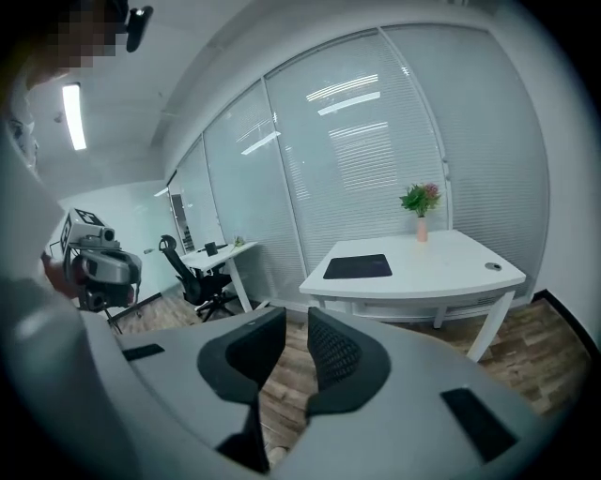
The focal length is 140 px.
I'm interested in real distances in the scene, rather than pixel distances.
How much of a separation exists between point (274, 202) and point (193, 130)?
6.511 feet

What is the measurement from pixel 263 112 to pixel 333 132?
2.395 ft

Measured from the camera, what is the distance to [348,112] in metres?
0.766

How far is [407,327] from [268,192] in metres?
1.692

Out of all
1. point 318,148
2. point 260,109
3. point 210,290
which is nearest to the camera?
point 318,148

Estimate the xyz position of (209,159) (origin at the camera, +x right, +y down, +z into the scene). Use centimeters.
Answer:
(-117.6, -102.2, 153.8)

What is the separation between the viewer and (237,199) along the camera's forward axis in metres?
1.464

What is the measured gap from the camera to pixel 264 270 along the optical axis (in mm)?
1554

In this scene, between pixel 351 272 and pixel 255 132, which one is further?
pixel 255 132

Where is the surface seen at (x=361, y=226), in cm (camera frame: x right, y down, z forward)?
(43.5, -8.1, 95.9)

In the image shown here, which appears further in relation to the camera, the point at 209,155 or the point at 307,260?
the point at 209,155

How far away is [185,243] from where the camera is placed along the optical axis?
2982 millimetres

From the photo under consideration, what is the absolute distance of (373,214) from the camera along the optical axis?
894 millimetres

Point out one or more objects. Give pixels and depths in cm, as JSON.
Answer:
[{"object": "desk mat", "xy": [358, 267], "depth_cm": 57.5}, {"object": "pink vase", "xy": [422, 231], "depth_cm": 62.7}]

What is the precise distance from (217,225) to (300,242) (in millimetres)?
1266

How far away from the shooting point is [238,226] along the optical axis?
5.150 feet

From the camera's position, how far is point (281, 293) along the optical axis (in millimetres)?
1534

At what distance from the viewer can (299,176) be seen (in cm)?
108.1
